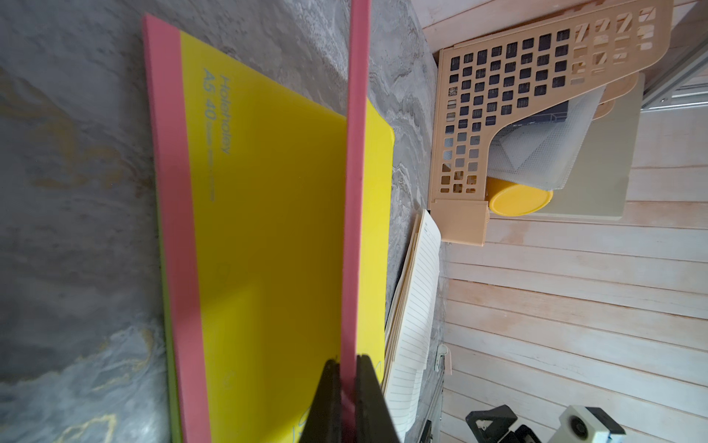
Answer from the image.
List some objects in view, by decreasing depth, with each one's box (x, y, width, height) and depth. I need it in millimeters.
1. yellow cylindrical container: [486, 177, 67, 40]; 436 mm
2. beige plastic file holder: [428, 0, 245, 245]; 403 mm
3. open lined notebook: [382, 211, 59, 230]; 335 mm
4. white black device: [466, 405, 160, 38]; 294 mm

